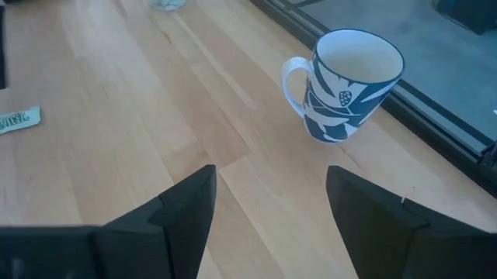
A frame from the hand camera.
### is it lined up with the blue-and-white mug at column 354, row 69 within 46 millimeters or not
no

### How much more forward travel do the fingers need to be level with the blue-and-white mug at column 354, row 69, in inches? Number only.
7.9

